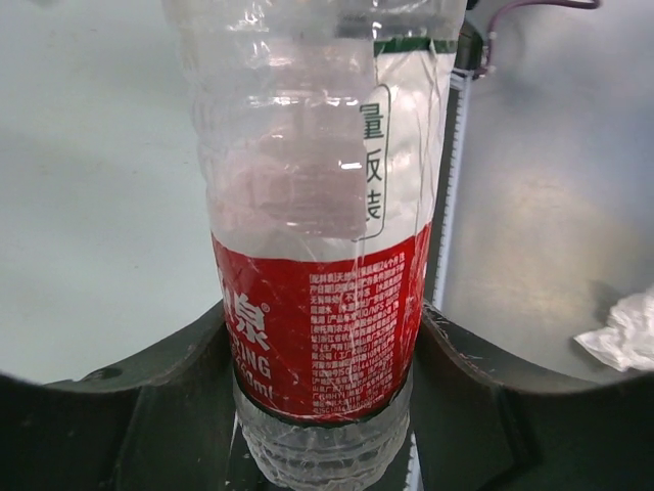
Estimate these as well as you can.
Input: What's the camera's distance to the point at <326, 289>? Reply in plain English.
Output: About 8.2cm.
Input: Estimate the real-world distance between the point at <382, 229> and the crumpled white scrap at <620, 338>. Reply in plain English.
Output: approx 47.1cm
Input: Measure how far the point at <213, 404> and the point at <326, 289> are from each other. Reply in plain English.
Output: That's roughly 4.2cm.
Input: The point at <29, 264> further away than the crumpled white scrap at <620, 338>?
Output: No.
Input: Which is the more faraway one, the point at <382, 229> or the point at <432, 260>? Reply in plain English.
Output: The point at <432, 260>, I'd say.
Input: how much further is the point at <154, 36> than the point at <62, 324> from the cam
Reply in plain English.
Output: Estimated 7.0cm.
Input: The point at <213, 404> is how far from the camera? Reply in plain English.
Output: Around 9.6cm.
Input: Give the 3D distance separating the point at <62, 324> and the point at <154, 36>. Reply in plain English.
Output: Close to 26.3cm.
